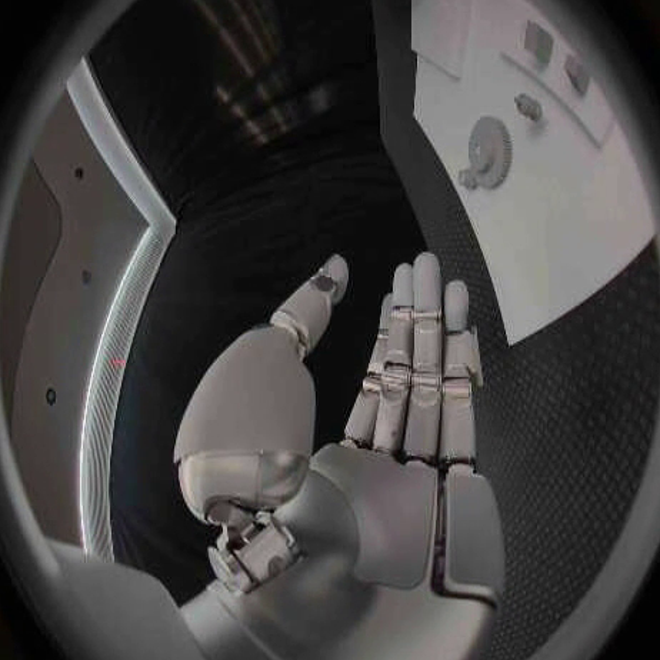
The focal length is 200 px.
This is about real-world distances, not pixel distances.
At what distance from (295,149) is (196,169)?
0.829 meters

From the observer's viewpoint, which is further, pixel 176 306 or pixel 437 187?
pixel 176 306

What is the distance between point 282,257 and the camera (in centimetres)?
97.6

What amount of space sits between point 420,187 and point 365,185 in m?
0.894

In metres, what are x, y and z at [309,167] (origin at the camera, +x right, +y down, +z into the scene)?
(-0.148, -0.906, 1.181)

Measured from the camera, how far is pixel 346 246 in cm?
92.7

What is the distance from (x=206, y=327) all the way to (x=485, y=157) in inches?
45.21

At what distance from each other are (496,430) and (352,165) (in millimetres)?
1372

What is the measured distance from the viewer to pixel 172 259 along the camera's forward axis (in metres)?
1.200

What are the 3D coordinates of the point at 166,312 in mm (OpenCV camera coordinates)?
(-1102, -102, 1039)

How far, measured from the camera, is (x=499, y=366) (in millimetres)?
154

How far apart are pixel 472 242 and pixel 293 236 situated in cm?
96.1

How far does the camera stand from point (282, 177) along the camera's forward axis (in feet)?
3.936

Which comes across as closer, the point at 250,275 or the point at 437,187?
the point at 437,187

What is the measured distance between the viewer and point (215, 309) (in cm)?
95.5

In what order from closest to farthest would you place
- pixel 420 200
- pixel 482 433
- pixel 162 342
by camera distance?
pixel 482 433 < pixel 420 200 < pixel 162 342

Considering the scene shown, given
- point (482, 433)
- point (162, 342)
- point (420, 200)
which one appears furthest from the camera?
point (162, 342)

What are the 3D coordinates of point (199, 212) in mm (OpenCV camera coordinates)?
(-1091, -790, 1302)

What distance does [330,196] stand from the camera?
1056 mm

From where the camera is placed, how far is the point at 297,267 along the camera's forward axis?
0.938 metres

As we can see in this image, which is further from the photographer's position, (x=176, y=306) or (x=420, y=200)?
(x=176, y=306)

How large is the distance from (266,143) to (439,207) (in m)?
1.486

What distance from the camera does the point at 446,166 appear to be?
197mm
